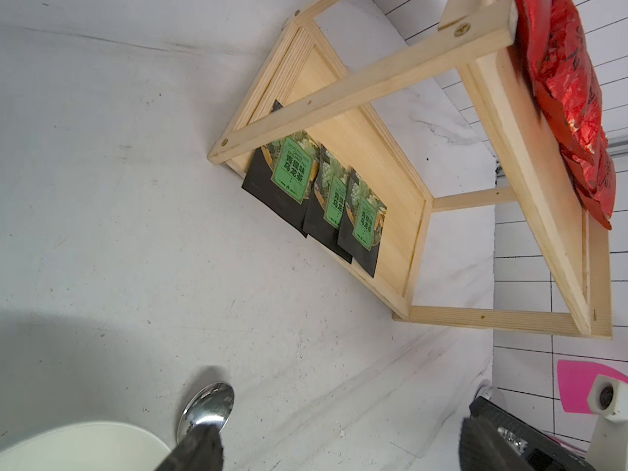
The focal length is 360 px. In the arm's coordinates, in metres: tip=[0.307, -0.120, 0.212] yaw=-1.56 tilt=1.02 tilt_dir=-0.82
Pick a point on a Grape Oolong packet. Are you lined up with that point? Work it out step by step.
Grape Oolong packet: at (361, 227)
Spot straight below the gripper: (86, 354)
Offset right in the image ~ 0.248 m
Offset up in the image ~ 0.099 m
Image right, in the arm's axes = (cos(yaw), sin(yaw)) = (cos(-1.56), sin(-1.56)) = (0.011, -1.000)
Image up, in the arm's axes = (-sin(yaw), cos(yaw)) = (1.000, 0.011)
Move = offset right * image right + offset up * image up = 0.248 * (0.011, -1.000) + 0.099 * (1.000, 0.011) = (0.102, -0.247) m
Target = tip + move = (0.307, -0.120) + (0.102, -0.247) = (0.409, -0.367) m
Distance to move = sqrt(0.102**2 + (-0.247)**2) = 0.267 m
Lined up (within 0.02 m)? 0.267 >= 0.02, so no
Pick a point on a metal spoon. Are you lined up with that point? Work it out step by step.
Metal spoon: at (208, 409)
Spot straight below the gripper: (86, 354)
Offset right in the image ~ 0.068 m
Offset up in the image ~ -0.040 m
Image right, in the arm's axes = (cos(yaw), sin(yaw)) = (cos(-1.56), sin(-1.56)) = (0.011, -1.000)
Image up, in the arm's axes = (-sin(yaw), cos(yaw)) = (1.000, 0.011)
Move = offset right * image right + offset up * image up = 0.068 * (0.011, -1.000) + (-0.040) * (1.000, 0.011) = (-0.039, -0.068) m
Target = tip + move = (0.307, -0.120) + (-0.039, -0.068) = (0.268, -0.188) m
Distance to move = sqrt((-0.039)**2 + (-0.068)**2) = 0.078 m
Lined up (within 0.02 m)? 0.078 >= 0.02, so no
